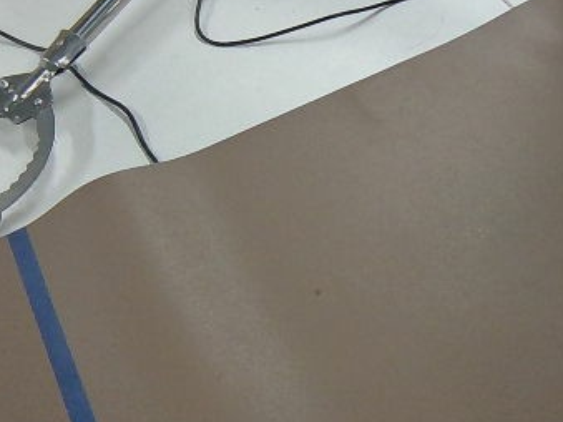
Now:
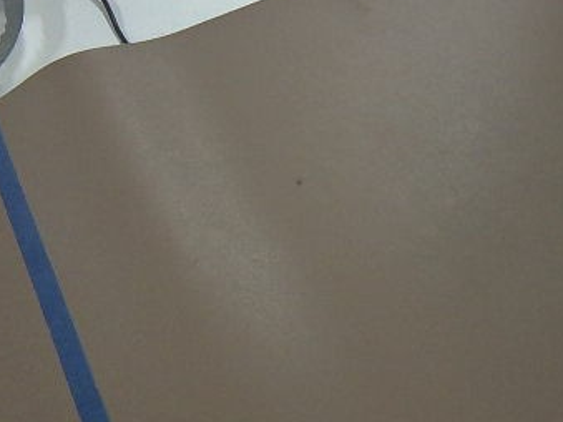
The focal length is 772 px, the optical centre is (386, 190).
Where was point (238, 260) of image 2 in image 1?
[260, 372]
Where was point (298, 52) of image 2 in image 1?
[313, 165]
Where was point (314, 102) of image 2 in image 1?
[330, 213]
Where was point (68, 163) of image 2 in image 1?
[98, 282]
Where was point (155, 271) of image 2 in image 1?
[181, 386]
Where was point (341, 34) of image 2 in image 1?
[354, 145]
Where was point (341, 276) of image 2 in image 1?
[360, 385]
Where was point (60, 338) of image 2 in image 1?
out of view
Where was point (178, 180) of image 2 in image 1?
[202, 294]
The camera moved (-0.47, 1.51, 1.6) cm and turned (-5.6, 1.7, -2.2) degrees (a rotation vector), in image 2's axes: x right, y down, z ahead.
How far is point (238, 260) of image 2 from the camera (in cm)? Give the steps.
Match in image 1: (260, 372)
Lens distortion: small
With the camera's turn undone = (260, 372) rotated by (5.6, -1.7, 2.2) degrees = (233, 289)
Shift in y = 289 - 260 = 29 px
Pixels from centre = 289 - 190 = 99 px
Depth = (focal length * move down - pixels from centre * move ahead) / shift = (772 * 1.51 - 99 * 1.6) / 29 = (1165.72 - 158.4) / 29 = 1007.32 / 29 = 34.7 cm
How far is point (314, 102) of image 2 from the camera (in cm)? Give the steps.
Match in image 1: (330, 213)
Lens distortion: small
With the camera's turn undone = (330, 213) rotated by (5.6, -1.7, 2.2) degrees = (307, 135)
Shift in y = 135 - 102 = 33 px
Pixels from centre = 135 - 190 = -55 px
Depth = (focal length * move down - pixels from centre * move ahead) / shift = (772 * 1.51 - (-55) * 1.6) / 33 = (1165.72 - (-88)) / 33 = 1253.72 / 33 = 38.0 cm
